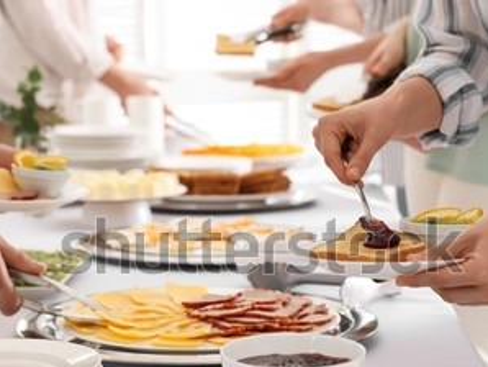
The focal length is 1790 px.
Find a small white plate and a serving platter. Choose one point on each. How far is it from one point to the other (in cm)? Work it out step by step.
Small white plate: at (344, 266), depth: about 170.7 cm
Serving platter: at (180, 357), depth: about 174.3 cm
Gap across the image: about 18.1 cm
Depth gap = 174.3 - 170.7 = 3.6 cm
Total distance = sqrt(gap across the image^2 + depth gap^2) = sqrt(18.1^2 + 3.6^2) = 18.5 cm
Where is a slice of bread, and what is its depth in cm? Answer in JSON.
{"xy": [366, 253], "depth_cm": 173.7}
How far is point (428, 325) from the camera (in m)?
1.96
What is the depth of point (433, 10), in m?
2.16
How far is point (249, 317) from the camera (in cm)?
186.9
